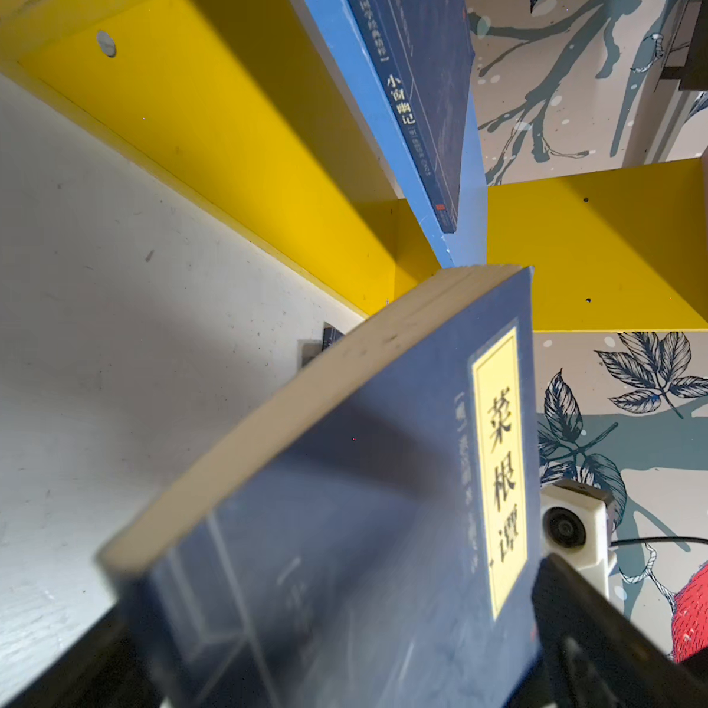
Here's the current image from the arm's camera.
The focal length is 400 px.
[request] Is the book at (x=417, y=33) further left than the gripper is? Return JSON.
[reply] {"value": false}
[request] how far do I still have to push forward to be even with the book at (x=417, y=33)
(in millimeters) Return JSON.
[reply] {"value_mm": 142}
